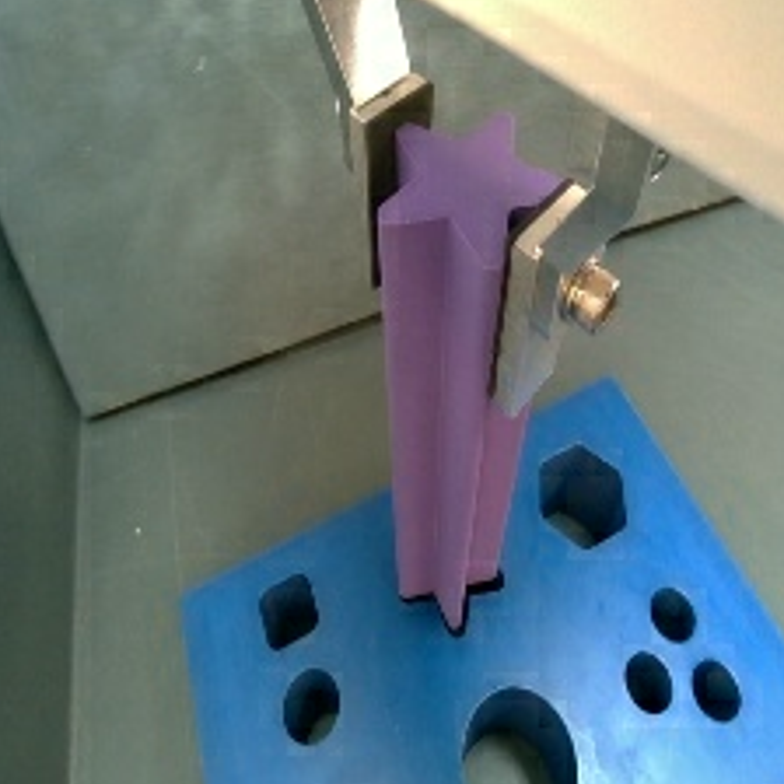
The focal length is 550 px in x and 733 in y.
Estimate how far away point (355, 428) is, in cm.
34.1
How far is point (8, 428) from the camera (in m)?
0.286
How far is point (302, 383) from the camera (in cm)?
36.0
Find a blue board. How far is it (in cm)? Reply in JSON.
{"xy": [670, 719], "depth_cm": 21.1}
